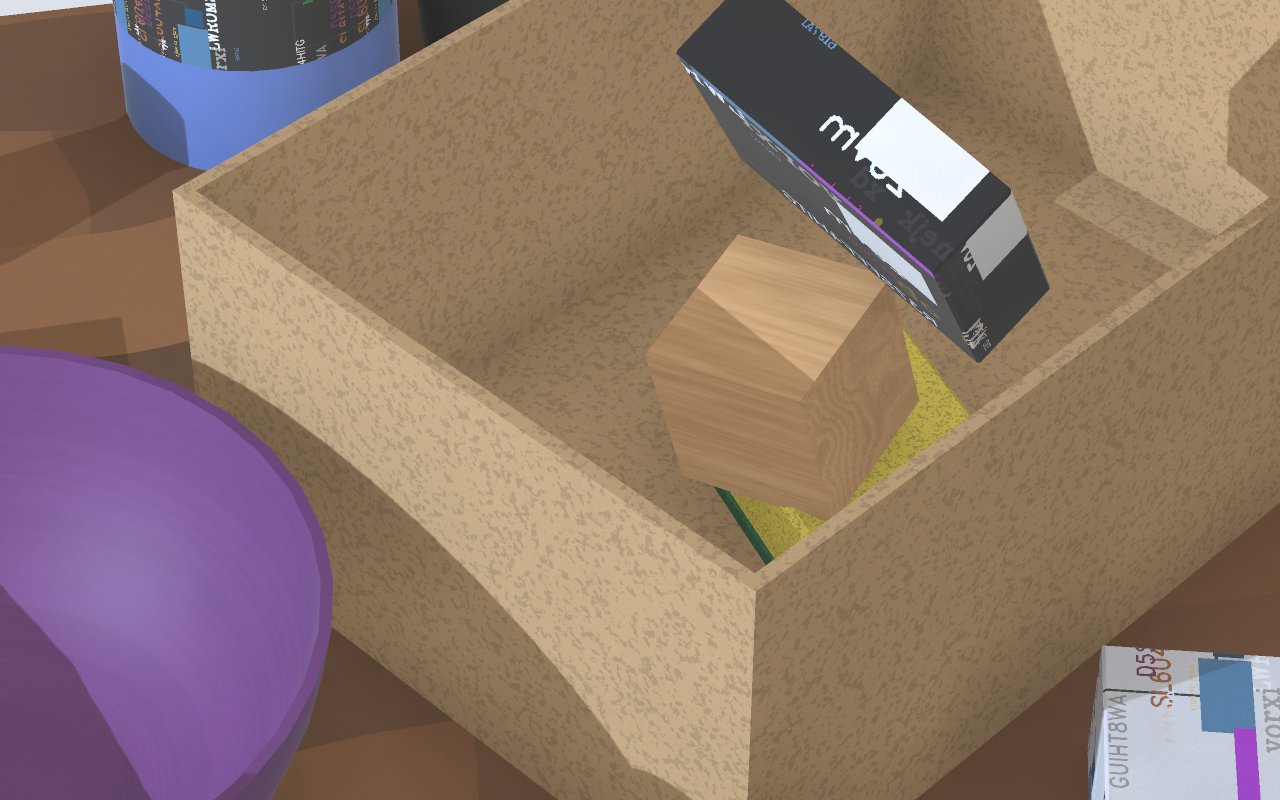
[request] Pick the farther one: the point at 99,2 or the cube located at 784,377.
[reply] I'd go with the point at 99,2.
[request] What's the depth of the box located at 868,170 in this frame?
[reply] It's about 0.785 m away.
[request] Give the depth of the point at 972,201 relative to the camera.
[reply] Its depth is about 0.777 m.
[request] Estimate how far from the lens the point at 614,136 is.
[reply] Roughly 0.950 m from the viewpoint.
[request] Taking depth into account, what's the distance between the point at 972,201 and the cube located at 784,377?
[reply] Best guess: 0.085 m.
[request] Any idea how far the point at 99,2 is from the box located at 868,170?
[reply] It comes to 0.793 m.
